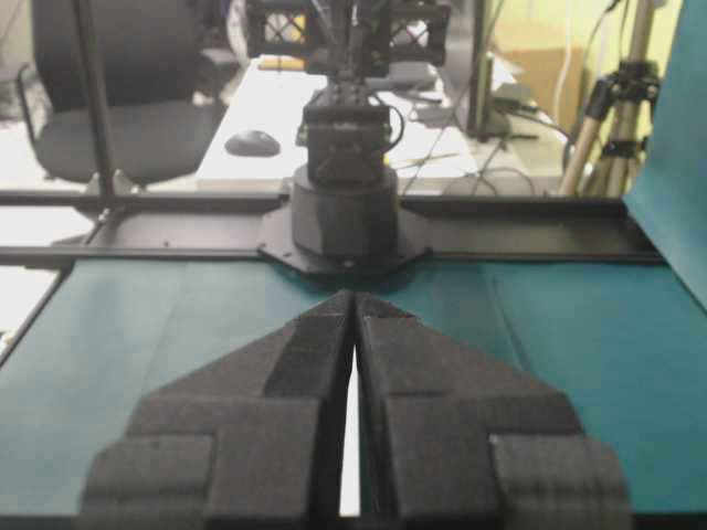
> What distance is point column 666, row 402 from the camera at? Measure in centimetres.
50.6 centimetres
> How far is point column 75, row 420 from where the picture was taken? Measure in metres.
0.492 metres
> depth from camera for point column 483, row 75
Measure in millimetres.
1162 millimetres
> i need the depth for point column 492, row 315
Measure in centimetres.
59.6 centimetres
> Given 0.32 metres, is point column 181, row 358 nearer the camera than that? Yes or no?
no
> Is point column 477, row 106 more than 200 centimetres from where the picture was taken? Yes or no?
no
